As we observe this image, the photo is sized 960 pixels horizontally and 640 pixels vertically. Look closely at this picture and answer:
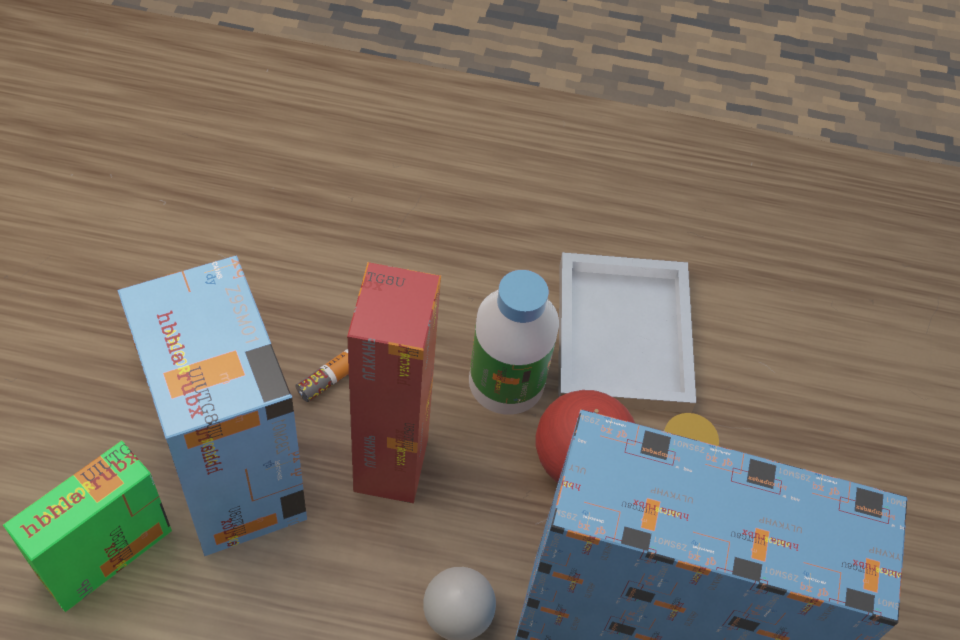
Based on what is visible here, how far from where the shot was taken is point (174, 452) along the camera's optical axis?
0.610 meters

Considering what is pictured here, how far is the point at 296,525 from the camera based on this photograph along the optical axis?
74.5 cm

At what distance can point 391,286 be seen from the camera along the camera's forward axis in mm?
617

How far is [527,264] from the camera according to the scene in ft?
2.837

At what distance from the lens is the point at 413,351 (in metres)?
0.601

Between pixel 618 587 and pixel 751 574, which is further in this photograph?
pixel 618 587

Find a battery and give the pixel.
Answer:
[323,377]

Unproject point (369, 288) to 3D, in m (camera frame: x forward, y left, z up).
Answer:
(0.616, 0.057, 0.016)

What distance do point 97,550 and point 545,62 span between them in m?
1.517

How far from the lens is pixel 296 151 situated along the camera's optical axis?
906mm

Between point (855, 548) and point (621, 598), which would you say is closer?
point (855, 548)

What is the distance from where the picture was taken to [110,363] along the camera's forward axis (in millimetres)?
796

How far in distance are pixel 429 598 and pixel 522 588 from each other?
69 mm

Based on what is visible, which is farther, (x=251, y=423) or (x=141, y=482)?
(x=141, y=482)

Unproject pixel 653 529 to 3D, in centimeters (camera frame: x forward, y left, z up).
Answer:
(54.9, -8.0, -9.6)

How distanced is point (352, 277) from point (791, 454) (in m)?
0.326

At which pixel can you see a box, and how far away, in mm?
(91, 525), 657 mm

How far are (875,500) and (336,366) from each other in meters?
0.366

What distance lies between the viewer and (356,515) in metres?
0.751
